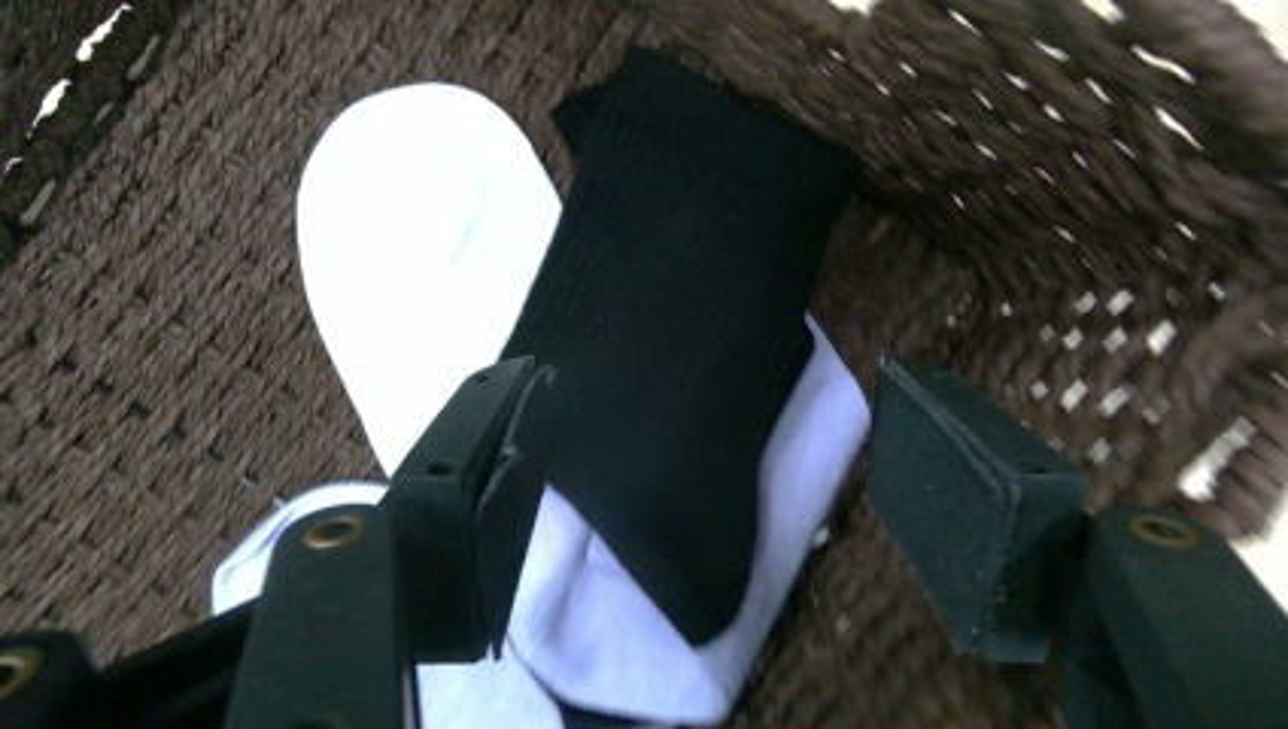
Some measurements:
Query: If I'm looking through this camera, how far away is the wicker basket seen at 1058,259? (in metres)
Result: 0.16 metres
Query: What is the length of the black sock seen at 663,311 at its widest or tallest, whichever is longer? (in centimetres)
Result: 12 centimetres
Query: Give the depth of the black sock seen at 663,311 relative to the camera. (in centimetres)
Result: 18 centimetres
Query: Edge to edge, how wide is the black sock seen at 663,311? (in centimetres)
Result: 8 centimetres
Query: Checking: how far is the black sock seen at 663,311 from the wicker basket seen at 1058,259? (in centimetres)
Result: 10 centimetres
